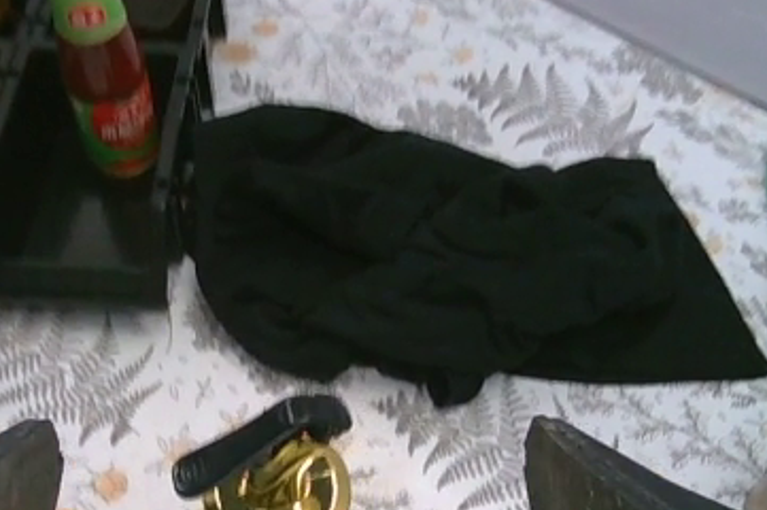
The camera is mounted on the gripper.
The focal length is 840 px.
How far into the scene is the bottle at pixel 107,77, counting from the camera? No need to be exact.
51 cm.

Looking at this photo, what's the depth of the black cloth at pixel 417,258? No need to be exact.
47 cm.

